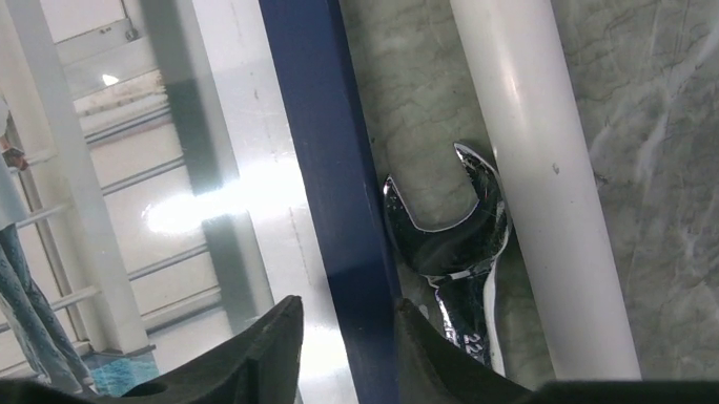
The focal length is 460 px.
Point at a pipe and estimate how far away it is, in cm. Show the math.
Position in the image: (536, 178)
Edge pixels: (507, 198), (594, 176)
Size in pixels = √((594 - 507)² + (198 - 176)²) = 90 px
Physical size ≈ 2.5 cm
Distance = focal length × physical size / size in pixels = 460 × 2.5 / 90 = 12.8 cm
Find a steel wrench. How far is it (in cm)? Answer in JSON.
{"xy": [452, 247], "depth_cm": 15.5}
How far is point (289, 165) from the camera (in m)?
0.156
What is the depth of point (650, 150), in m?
0.144
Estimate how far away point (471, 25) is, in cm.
12.7
